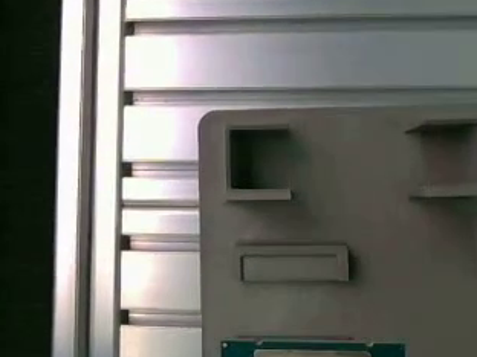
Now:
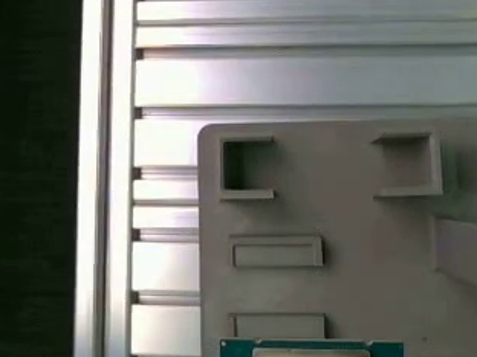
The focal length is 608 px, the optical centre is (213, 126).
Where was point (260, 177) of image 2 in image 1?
[273, 174]
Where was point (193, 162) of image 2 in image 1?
[193, 156]
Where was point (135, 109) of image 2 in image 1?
[124, 93]
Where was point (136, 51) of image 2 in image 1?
[126, 25]
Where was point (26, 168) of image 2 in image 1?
[17, 166]
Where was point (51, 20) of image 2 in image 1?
[42, 11]
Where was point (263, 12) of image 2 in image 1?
out of view
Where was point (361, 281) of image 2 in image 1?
[394, 298]
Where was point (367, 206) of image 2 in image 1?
[401, 209]
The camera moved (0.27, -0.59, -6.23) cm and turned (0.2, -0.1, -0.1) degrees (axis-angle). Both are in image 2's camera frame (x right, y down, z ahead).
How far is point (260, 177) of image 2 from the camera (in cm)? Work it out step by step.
Match in image 1: (273, 174)
Lens distortion: small
Without the rotation = (273, 174) rotated by (-0.2, 0.1, 0.1) degrees = (274, 176)
Parallax in x = 274 - 260 = 14 px
Pixels from centre = 274 - 213 = 61 px
Depth = (focal length * move right - pixels from centre * move ahead) / parallax = (608 * 0.27 - 61 * (-6.23)) / 14 = (164.16 - (-380.03)) / 14 = 544.19 / 14 = 38.9 cm
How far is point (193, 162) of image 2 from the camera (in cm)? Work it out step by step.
Match in image 1: (193, 156)
Lens distortion: small
Without the rotation = (193, 156) rotated by (-0.2, 0.1, 0.1) degrees = (194, 158)
Parallax in y = 158 - 162 = -4 px, too small to triangulate
Depth ≈ 40.2 cm
